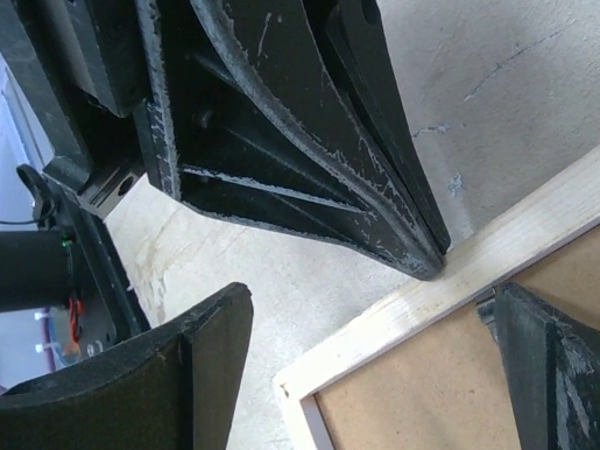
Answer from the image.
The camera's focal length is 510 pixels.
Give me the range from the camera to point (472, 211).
Maybe 16.6 centimetres.

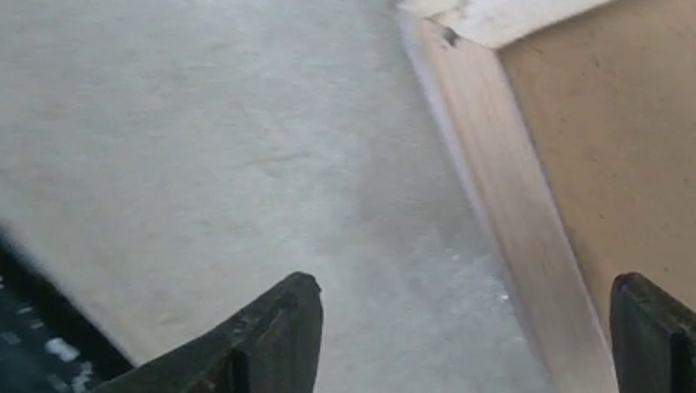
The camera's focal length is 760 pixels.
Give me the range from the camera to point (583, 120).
Maybe 15.5 centimetres.

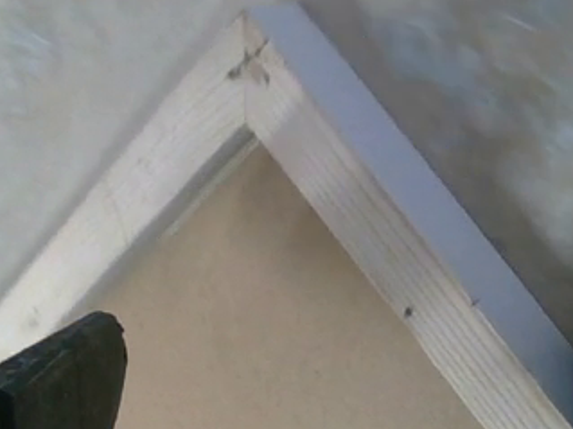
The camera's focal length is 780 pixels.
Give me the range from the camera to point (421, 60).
Maybe 15.0 centimetres.

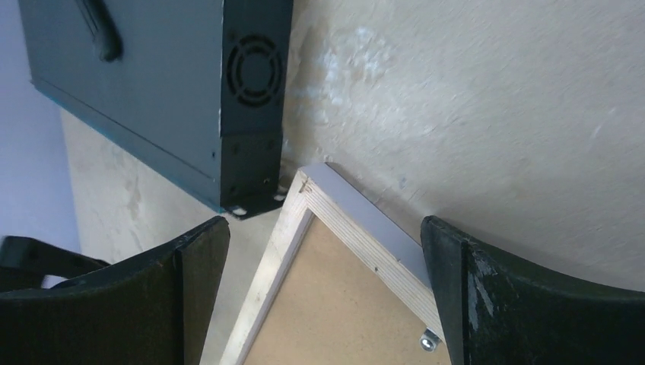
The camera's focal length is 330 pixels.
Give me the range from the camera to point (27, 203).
Maybe 58.4 centimetres.

